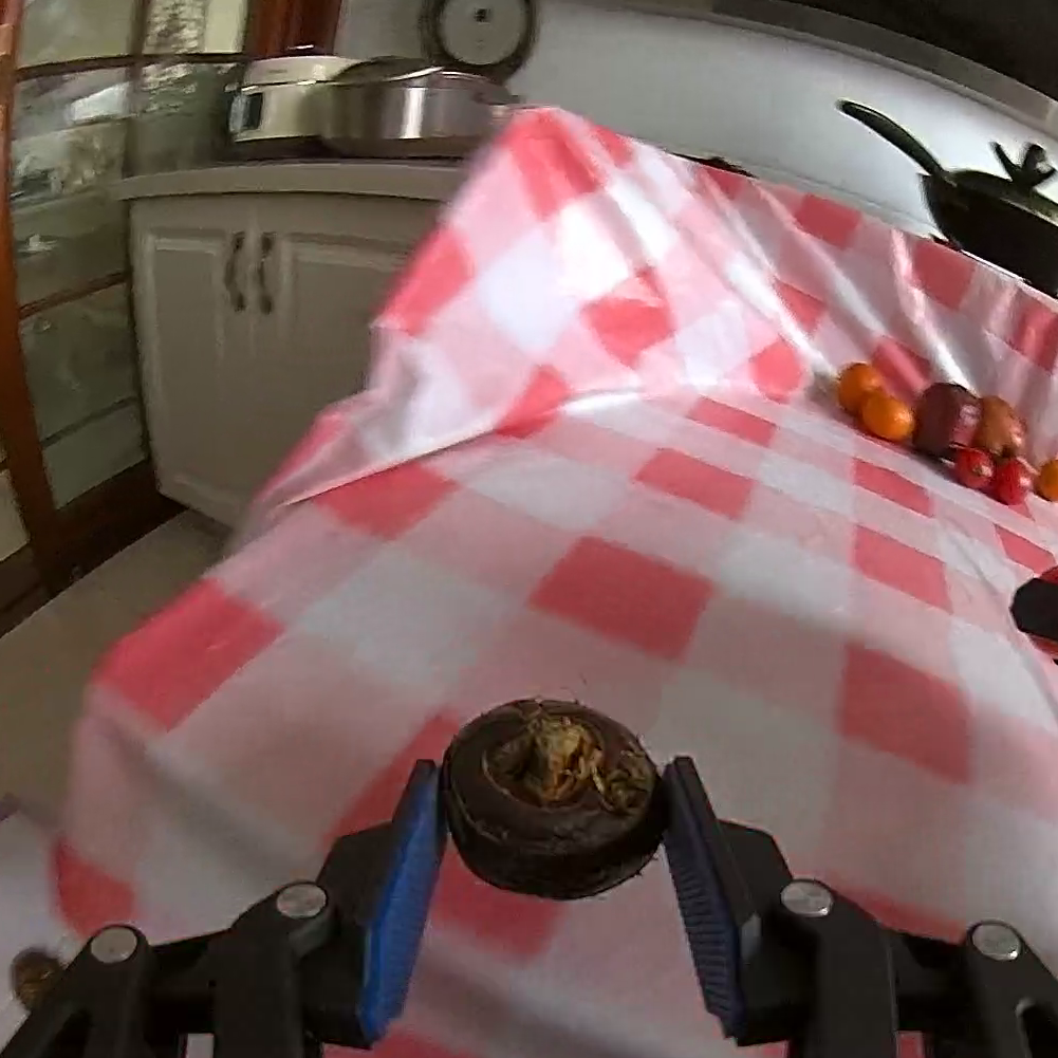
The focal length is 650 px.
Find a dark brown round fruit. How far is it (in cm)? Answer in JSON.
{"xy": [553, 809], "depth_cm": 11.0}
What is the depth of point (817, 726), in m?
0.20
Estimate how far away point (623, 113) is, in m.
0.93
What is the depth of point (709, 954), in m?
0.08
